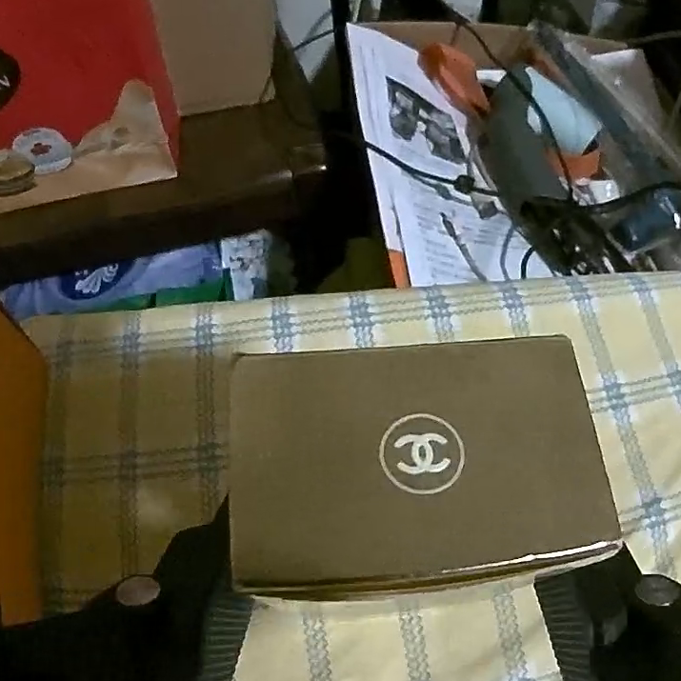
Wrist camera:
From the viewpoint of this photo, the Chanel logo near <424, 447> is 7 centimeters away.
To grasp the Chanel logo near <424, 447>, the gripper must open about 1 centimeter.
